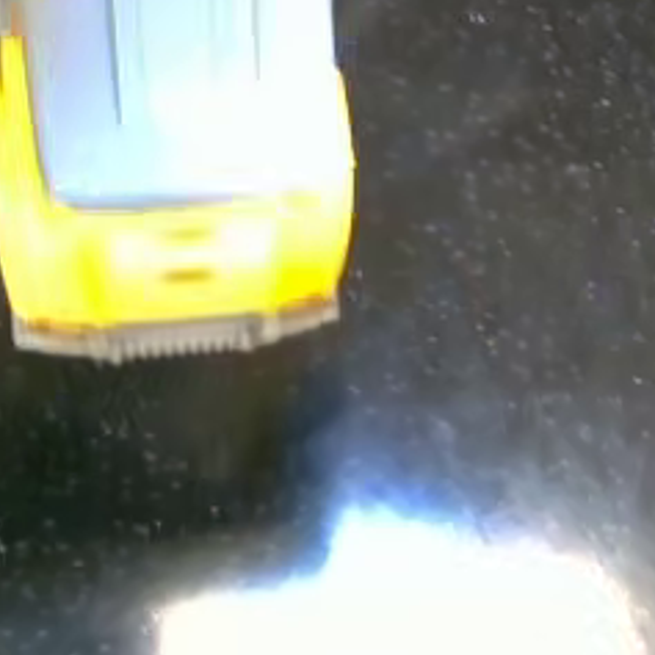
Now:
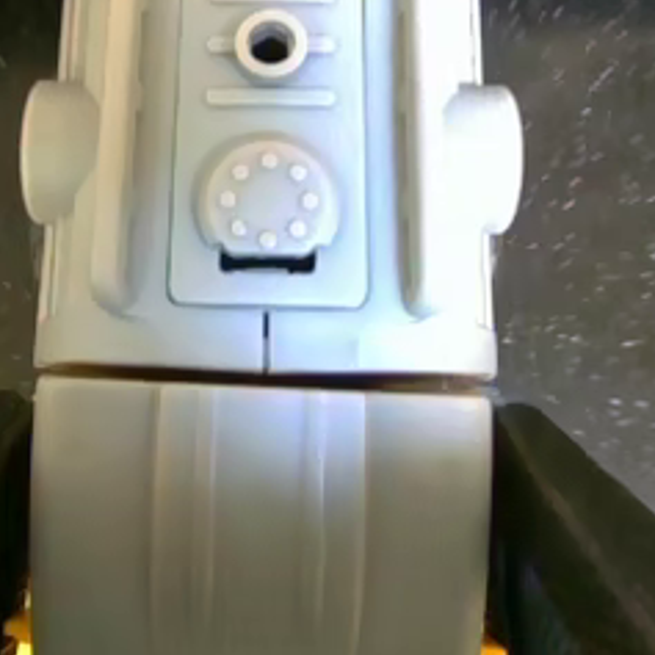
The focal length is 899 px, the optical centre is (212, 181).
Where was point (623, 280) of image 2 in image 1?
[443, 36]
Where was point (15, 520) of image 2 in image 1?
on the gripper
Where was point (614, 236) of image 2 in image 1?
[438, 1]
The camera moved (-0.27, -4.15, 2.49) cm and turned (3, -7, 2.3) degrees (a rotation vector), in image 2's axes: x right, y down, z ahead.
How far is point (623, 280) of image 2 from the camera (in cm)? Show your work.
Same point in image 1: (443, 36)
Lens distortion: small
Corrected for the turn = (443, 36) rotated by (-3, 7, -2.3) degrees = (557, 68)
Parallax in y = 68 - 280 = -212 px
Pixels from centre = 68 - 181 = -113 px
Depth = (focal length * move down - pixels from centre * move ahead) / parallax = (899 * (-4.15) - (-113) * 2.49) / (-212) = (-3730.85 - (-281.37)) / (-212) = -3449.48 / (-212) = 16.3 cm
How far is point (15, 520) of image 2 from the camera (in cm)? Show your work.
Same point in image 1: it moves with the camera, so can't triangulate
Depth by eye ≈ 7.4 cm
